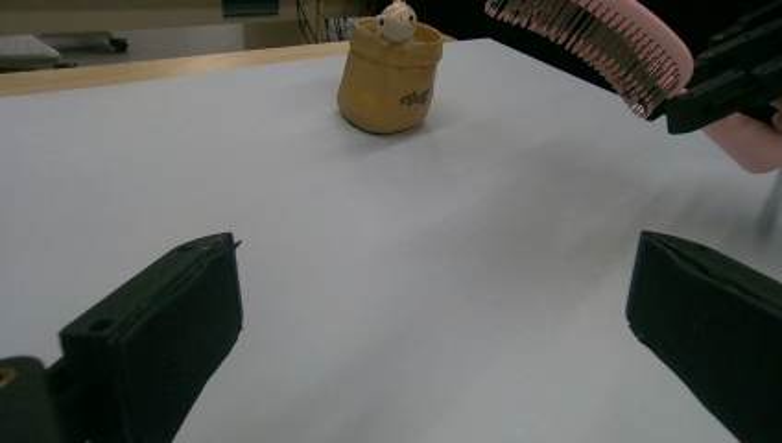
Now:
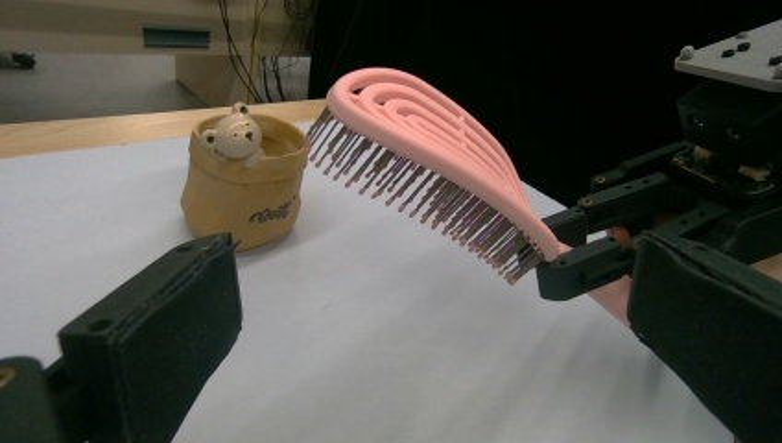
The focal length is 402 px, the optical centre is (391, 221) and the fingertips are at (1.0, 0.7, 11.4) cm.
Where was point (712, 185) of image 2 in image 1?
out of view
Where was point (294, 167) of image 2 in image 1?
[435, 55]
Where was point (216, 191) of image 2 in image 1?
[376, 76]
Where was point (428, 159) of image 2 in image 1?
out of view
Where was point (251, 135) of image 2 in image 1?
[412, 19]
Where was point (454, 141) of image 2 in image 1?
out of view
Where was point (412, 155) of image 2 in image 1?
out of view
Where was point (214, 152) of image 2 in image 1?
[380, 37]
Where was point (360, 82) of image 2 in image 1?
out of view
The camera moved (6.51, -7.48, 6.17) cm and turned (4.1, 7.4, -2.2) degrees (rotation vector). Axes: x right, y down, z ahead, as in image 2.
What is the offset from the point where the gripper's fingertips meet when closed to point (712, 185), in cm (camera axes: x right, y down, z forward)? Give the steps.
Match in image 1: out of view, so can't triangulate
Depth by eye ≈ 19.5 cm
Right of the camera ≈ 15.8 cm
Down from the camera ≈ -1.8 cm
Offset = (right, down, depth) - fingertips = (15.8, -1.8, 19.5) - (1.0, 0.7, 11.4) = (14.8, -2.5, 8.1) cm
Would closing now pinch that exact spot? no
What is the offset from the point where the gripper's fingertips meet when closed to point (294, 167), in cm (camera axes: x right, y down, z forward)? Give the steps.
Match in image 1: (435, 55)
Lens distortion: small
Corrected for the turn = (435, 55) rotated by (-4.1, -7.4, 2.2) degrees = (388, 89)
Shift in x = 388 - 294 = 94 px
Pixels from centre = 388 - 391 = -3 px
Depth = (focal length × move right - pixels from centre × move ahead) / shift = (402 × 6.51 - (-3) × 6.17) / 94 = (2617.02 - (-18.51)) / 94 = 2635.53 / 94 = 28.0 cm
Right of the camera = (x - centre x) × depth / focal length = (294 - 391) × 28.0 / 402 = -6.8 cm
Down from the camera = (y - centre y) × depth / focal length = (167 - 221) × 28.0 / 402 = -3.8 cm
Offset = (right, down, depth) - fingertips = (-6.8, -3.8, 28.0) - (1.0, 0.7, 11.4) = (-7.8, -4.5, 16.6) cm
Would closing now pinch that exact spot? no
